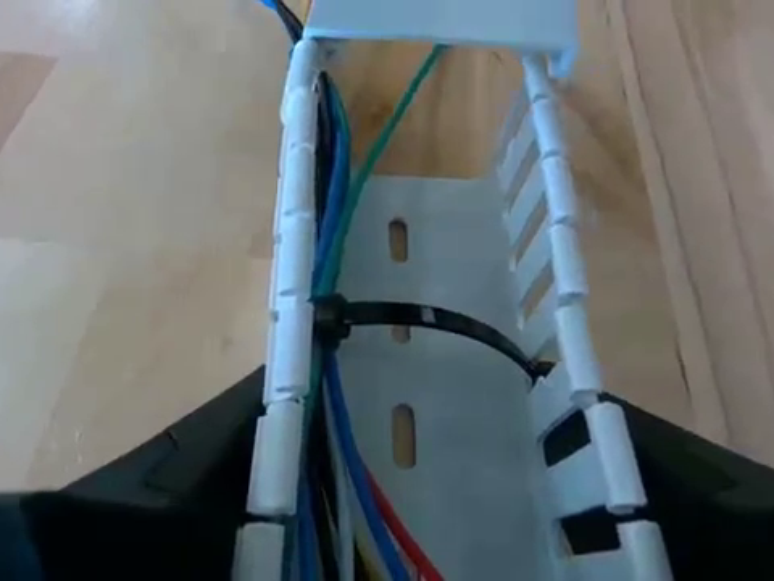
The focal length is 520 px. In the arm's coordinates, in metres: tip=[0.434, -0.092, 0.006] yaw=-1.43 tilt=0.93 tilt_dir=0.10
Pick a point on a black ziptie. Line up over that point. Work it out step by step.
Black ziptie: at (450, 321)
Going straight down, the gripper lands at: (407, 386)
Offset right in the image ≈ 0.008 m
Offset up in the image ≈ 0.010 m
Image right, in the arm's axes = (cos(yaw), sin(yaw)) = (cos(-1.43), sin(-1.43)) = (0.140, -0.990)
Image up, in the arm's axes = (-sin(yaw), cos(yaw)) = (0.990, 0.140)
Move = offset right × image right + offset up × image up = 0.008 × (0.140, -0.990) + 0.010 × (0.990, 0.140) = (0.011, -0.007) m
Target = tip + move = (0.434, -0.092) + (0.011, -0.007) = (0.445, -0.099) m
Distance to move = √(0.011² + (-0.007)²) = 0.013 m
Lined up to begin with (within 0.02 m)? 0.013 < 0.02, so yes
